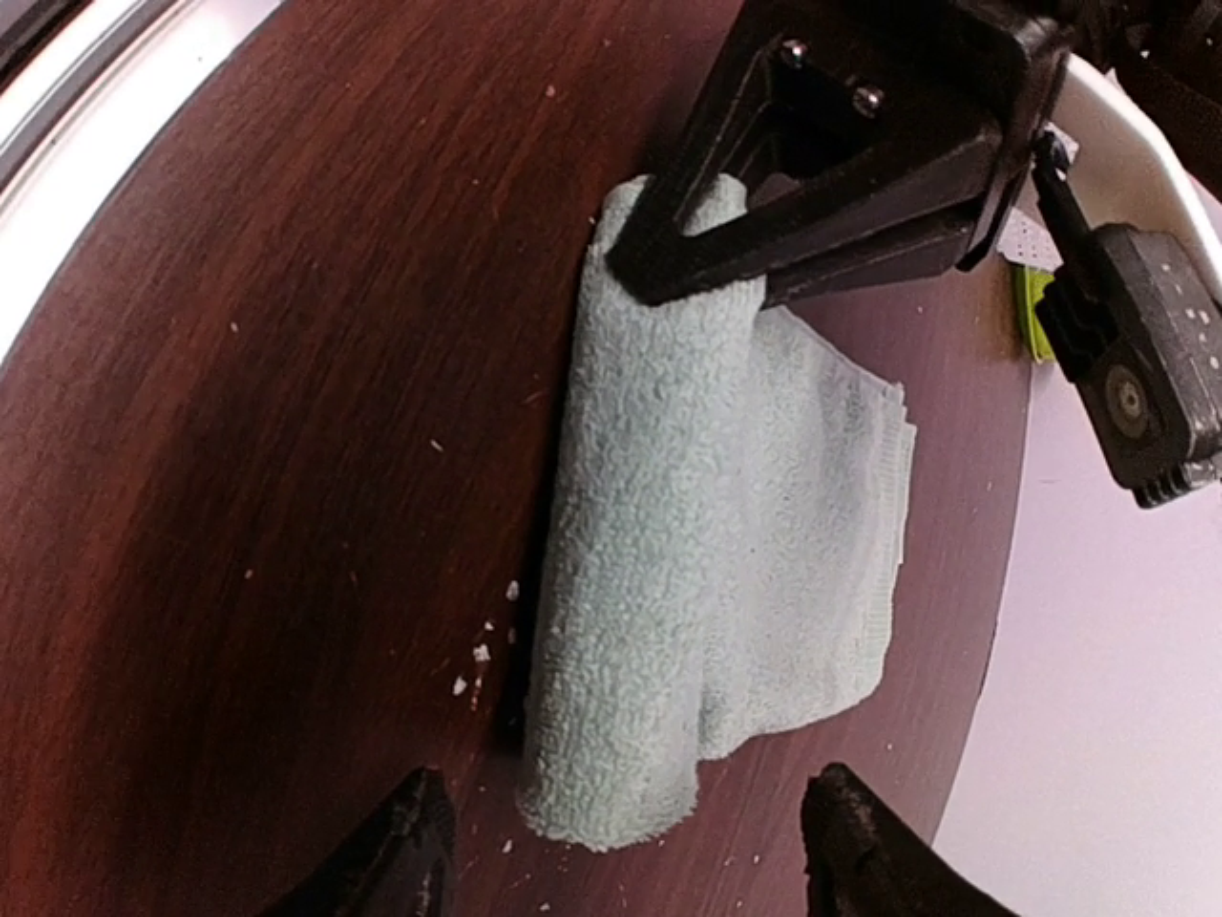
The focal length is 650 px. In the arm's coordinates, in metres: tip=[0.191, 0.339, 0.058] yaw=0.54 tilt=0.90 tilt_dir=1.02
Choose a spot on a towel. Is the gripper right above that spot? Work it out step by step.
Towel: at (690, 549)
Where the gripper would land: (460, 716)
Offset right in the picture ≈ 0.030 m
Offset up in the picture ≈ 0.036 m
Picture right, in the arm's axes = (cos(yaw), sin(yaw)) = (cos(0.54), sin(0.54)) = (0.858, 0.514)
Picture up, in the arm's axes = (-sin(yaw), cos(yaw)) = (-0.514, 0.858)
Move = offset right × picture right + offset up × picture up = 0.030 × (0.858, 0.514) + 0.036 × (-0.514, 0.858) = (0.007, 0.046) m
Goal = tip + move = (0.191, 0.339) + (0.007, 0.046) = (0.198, 0.385) m
Distance to move = √(0.007² + 0.046²) = 0.047 m
Lined up (within 0.02 m)? 0.047 ≥ 0.02, so no
